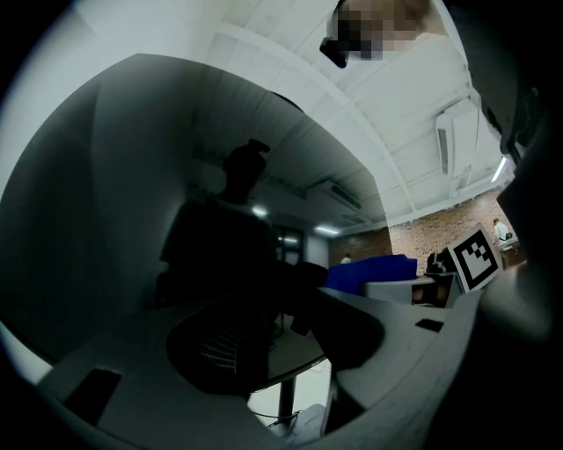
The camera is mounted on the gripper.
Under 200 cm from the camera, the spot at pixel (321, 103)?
Yes

